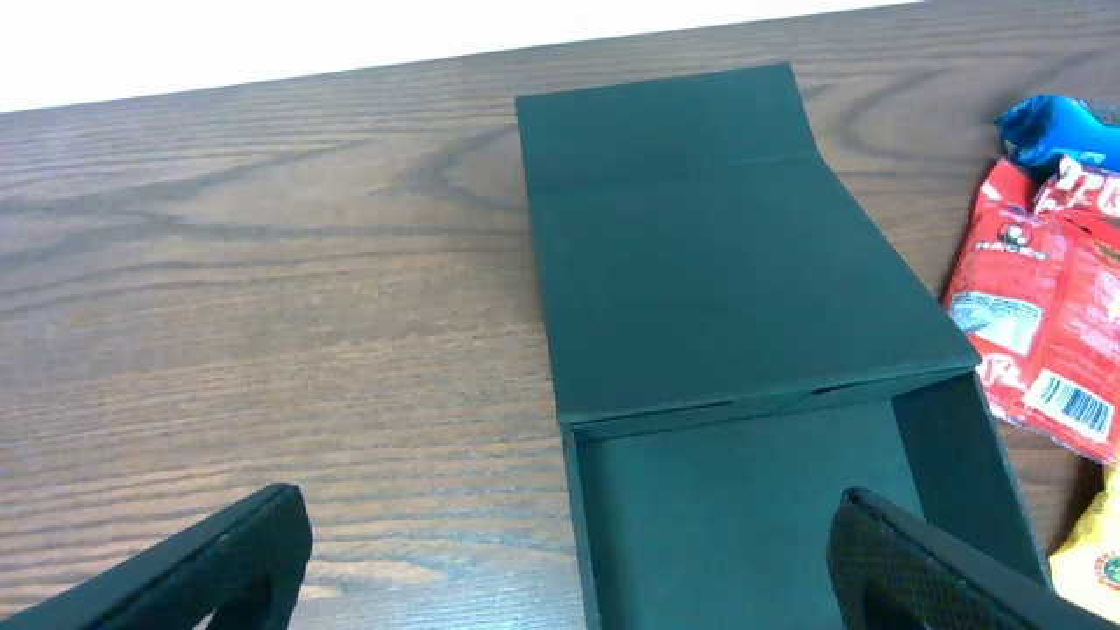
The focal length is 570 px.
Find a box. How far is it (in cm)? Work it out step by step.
Location: (763, 357)
Edges: (553, 380), (952, 324)
Apparent size = √((952 − 553)² + (380 − 324)²) = 403 px
Real size ≈ 19.8 cm
Depth = focal length × real size ÷ apparent size = 570 × 19.8 ÷ 403 = 28.0 cm
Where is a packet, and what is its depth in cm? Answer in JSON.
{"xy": [1033, 298], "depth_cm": 32.6}
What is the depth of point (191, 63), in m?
0.398
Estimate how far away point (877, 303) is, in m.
0.290
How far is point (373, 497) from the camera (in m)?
0.328
